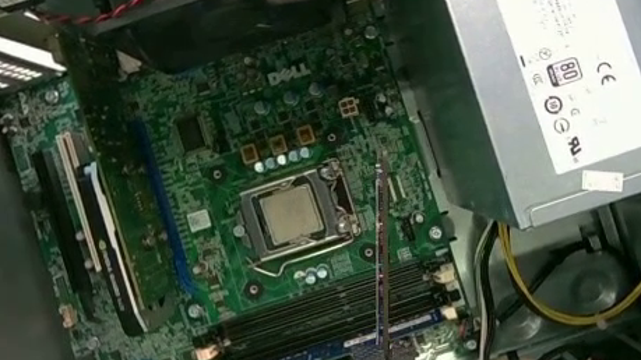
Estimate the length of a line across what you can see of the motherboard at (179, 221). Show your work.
Actual span ~ 24.3 cm
Edges: (47, 263), (418, 146)
Span in pixels = sqrt((418 - 47)**2 + (263 - 146)**2) = 389 px
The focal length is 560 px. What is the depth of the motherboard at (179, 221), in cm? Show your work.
Distance = focal length * actual span / span in pixels = 560 * 24.3 / 389 = 35.0 cm
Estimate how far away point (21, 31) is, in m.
0.257
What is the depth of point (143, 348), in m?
0.340
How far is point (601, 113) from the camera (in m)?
0.205
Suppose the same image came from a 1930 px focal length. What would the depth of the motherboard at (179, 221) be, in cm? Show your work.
Distance = focal length * actual span / span in pixels = 1930 * 24.3 / 389 = 120.6 cm
